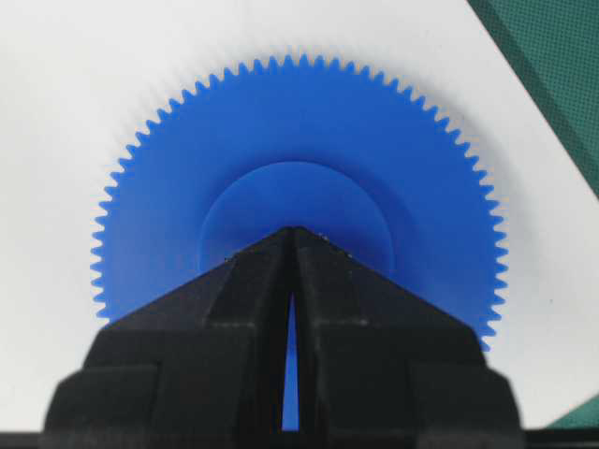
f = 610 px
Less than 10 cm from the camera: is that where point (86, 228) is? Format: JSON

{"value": false}

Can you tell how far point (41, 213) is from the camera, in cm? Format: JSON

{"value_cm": 20.1}

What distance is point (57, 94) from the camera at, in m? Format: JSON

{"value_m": 0.196}

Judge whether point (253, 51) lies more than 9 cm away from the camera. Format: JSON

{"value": true}

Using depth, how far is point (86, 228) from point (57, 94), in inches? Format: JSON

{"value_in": 1.7}

